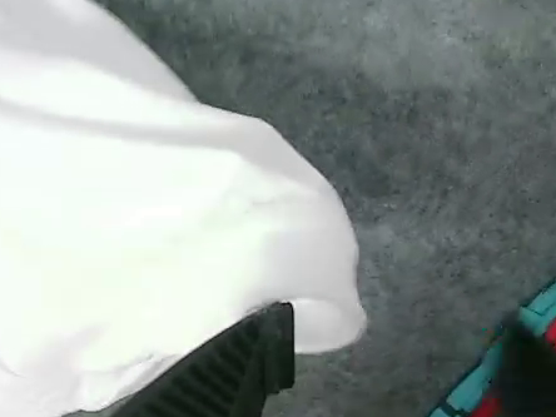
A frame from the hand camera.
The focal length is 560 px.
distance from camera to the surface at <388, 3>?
230mm
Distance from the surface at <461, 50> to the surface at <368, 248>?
93mm
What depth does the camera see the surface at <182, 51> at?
229mm
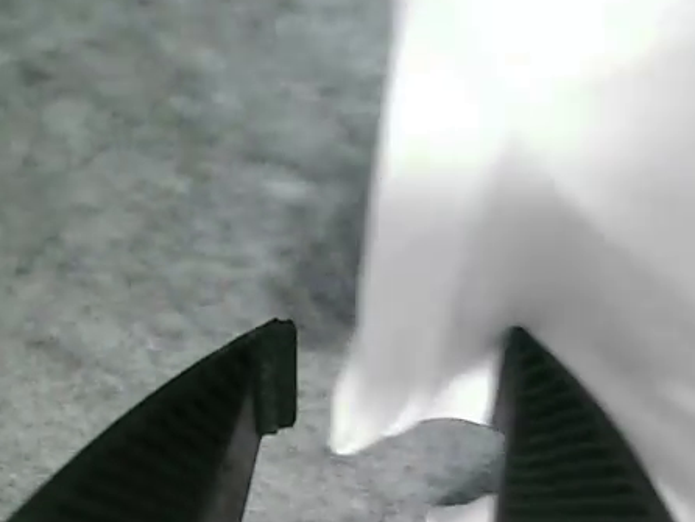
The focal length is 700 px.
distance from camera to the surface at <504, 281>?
97mm
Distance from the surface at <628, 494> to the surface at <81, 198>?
80mm
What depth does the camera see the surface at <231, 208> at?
93mm
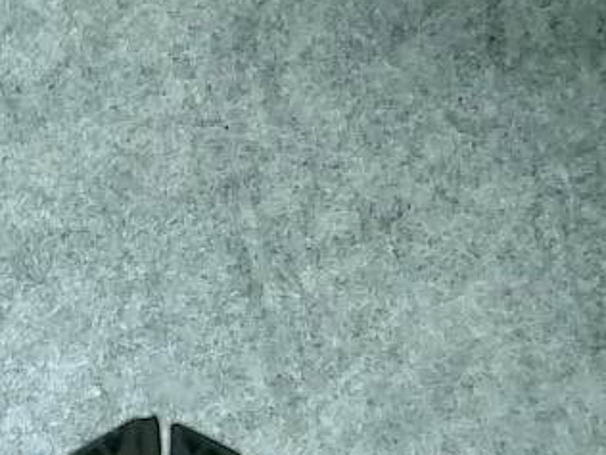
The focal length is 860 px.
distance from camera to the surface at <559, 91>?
238mm
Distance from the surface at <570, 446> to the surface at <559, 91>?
97mm
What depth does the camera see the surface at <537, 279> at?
244mm
